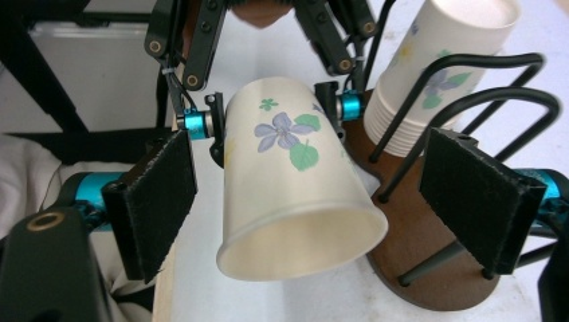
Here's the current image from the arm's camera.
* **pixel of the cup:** [295, 181]
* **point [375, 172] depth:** 256 mm
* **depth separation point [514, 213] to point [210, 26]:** 72 mm
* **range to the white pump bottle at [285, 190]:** no white pump bottle visible
